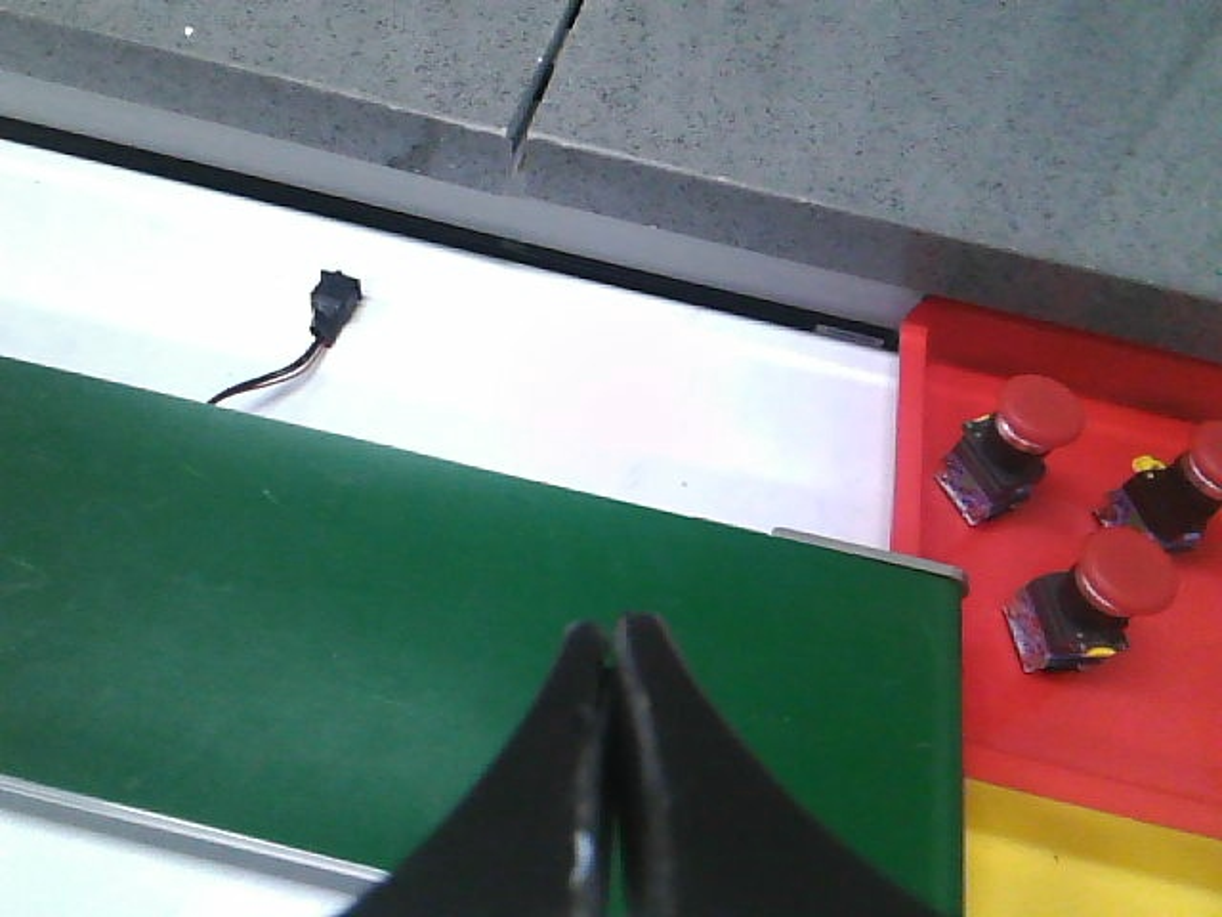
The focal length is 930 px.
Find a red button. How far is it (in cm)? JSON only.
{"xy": [1127, 574], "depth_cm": 36.7}
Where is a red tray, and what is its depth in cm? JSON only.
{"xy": [1121, 736], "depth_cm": 40.7}
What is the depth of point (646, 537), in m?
0.365
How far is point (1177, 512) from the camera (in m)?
0.428
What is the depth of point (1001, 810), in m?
0.369
